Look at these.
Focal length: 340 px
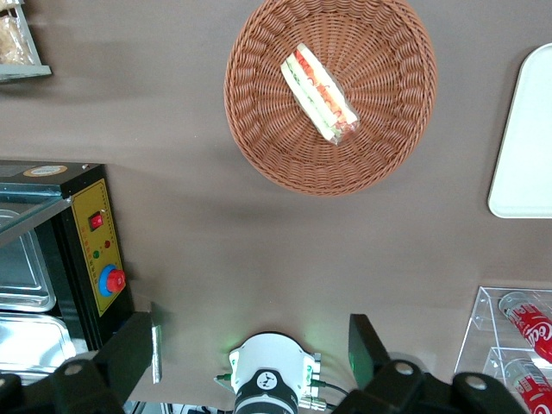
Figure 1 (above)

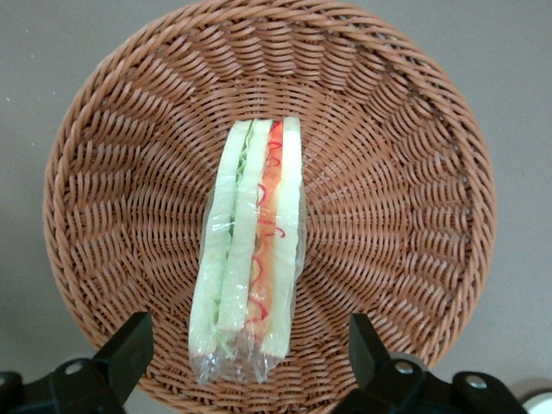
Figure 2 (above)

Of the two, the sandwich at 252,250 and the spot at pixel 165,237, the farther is the spot at pixel 165,237.
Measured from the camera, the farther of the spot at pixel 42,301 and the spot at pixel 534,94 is the spot at pixel 42,301.
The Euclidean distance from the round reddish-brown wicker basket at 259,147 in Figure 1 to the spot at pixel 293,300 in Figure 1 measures 330 millimetres.
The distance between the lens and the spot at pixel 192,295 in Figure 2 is 269 millimetres.
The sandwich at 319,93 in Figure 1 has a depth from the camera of 424 millimetres.
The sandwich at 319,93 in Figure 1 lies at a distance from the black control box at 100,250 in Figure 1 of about 450 millimetres.
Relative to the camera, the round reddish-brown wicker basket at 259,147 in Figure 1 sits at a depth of 520 millimetres.
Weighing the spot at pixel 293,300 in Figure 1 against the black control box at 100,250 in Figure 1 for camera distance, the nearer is the black control box at 100,250 in Figure 1.
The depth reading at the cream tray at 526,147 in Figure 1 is 521 millimetres.
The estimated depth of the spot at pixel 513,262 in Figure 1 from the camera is 606 millimetres.
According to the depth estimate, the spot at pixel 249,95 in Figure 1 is 506 millimetres from the camera.
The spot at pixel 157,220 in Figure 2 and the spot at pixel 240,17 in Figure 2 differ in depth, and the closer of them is the spot at pixel 240,17 in Figure 2.
